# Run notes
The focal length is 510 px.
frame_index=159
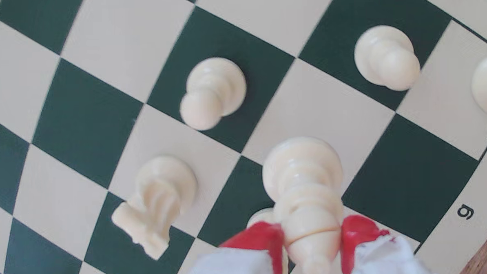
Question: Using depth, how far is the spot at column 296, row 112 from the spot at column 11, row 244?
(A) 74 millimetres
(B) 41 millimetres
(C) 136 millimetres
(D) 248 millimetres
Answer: (C)

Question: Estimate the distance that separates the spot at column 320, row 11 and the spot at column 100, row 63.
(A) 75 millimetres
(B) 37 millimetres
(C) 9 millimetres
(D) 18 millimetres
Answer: (A)

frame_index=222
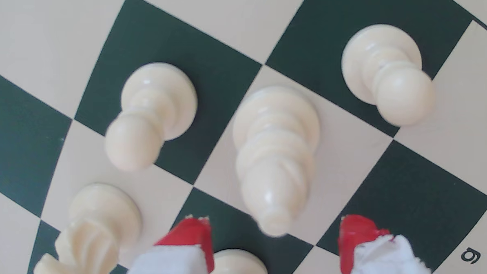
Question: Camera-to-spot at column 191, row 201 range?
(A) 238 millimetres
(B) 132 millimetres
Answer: (B)

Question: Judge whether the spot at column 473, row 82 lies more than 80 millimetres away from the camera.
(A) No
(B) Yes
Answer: (B)

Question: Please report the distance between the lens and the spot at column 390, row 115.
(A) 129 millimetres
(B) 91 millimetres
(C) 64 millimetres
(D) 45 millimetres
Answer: (B)

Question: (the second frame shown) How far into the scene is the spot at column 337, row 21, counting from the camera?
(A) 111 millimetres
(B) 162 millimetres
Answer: (A)

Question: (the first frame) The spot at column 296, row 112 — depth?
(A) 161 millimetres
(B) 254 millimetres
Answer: (A)

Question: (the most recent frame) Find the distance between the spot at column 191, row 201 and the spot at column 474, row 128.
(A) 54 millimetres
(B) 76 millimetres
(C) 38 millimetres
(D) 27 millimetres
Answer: (B)

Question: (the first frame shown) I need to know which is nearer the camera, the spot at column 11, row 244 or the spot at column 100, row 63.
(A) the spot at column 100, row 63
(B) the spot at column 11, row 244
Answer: (A)

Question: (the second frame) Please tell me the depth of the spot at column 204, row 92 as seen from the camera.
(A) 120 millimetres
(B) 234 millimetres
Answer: (A)

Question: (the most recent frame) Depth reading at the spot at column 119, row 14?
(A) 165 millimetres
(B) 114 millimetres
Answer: (B)

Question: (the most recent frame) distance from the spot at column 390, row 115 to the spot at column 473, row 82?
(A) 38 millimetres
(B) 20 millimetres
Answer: (A)

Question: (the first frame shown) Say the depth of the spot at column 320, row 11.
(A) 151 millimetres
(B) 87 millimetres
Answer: (A)

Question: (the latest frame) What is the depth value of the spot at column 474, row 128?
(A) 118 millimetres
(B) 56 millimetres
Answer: (A)

